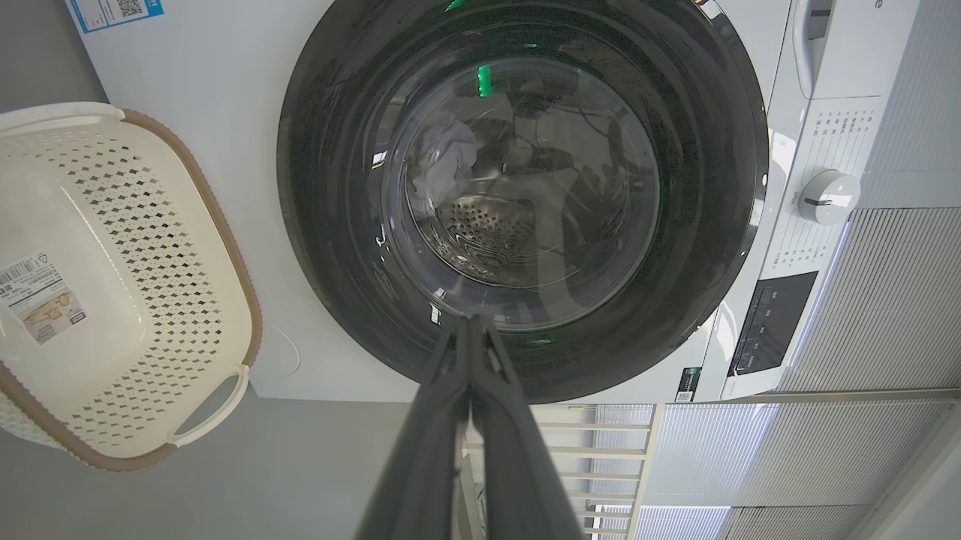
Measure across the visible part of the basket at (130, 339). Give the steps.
Physical size ≈ 29.4 cm
Opposite edges: (130, 112), (130, 469)
Apparent size = 469 - 112 = 357 px
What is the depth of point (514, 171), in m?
0.398
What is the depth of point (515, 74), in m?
0.340
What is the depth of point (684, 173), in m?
0.332
